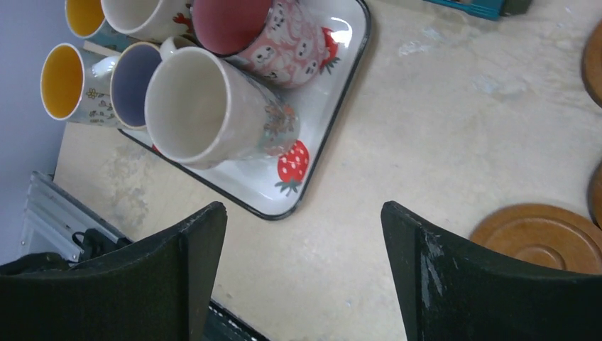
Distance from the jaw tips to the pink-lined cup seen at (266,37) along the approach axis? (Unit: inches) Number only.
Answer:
6.2
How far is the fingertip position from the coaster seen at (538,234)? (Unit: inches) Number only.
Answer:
9.1
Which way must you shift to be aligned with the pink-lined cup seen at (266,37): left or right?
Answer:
left
